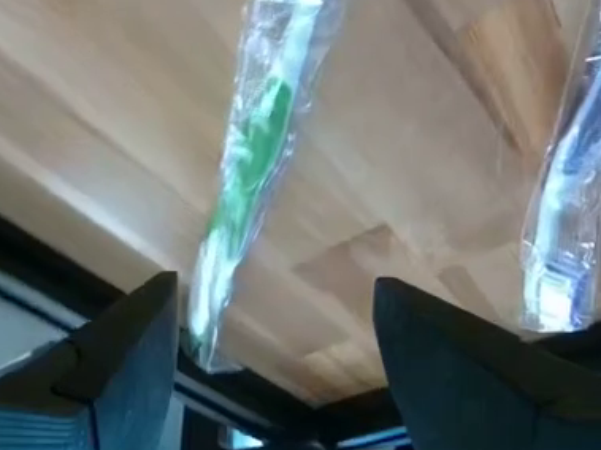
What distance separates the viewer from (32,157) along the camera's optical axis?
0.460ft

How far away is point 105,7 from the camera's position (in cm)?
11.0

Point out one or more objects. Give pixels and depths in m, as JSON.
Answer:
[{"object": "blue toothbrush", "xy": [592, 154], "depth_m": 0.147}, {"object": "green toothbrush", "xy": [259, 154], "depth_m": 0.139}]

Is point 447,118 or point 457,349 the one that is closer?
point 457,349

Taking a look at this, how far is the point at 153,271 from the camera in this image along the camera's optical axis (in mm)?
182

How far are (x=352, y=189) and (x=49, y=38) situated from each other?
0.303 ft

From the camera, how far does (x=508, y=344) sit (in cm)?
7.9

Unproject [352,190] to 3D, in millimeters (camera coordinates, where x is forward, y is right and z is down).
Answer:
(157, 15, -10)

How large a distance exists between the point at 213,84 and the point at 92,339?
0.251 ft

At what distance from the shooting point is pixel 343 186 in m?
0.155

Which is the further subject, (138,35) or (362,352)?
(362,352)

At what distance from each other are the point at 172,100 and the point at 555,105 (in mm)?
98

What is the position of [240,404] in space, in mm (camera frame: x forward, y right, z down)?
(232, -28, 81)

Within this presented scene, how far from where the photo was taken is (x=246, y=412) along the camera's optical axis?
0.774 feet

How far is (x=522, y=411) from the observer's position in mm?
66

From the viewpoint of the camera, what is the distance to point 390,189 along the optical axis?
157 mm

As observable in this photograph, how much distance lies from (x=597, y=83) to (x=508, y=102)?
0.061ft

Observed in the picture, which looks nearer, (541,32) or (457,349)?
(457,349)
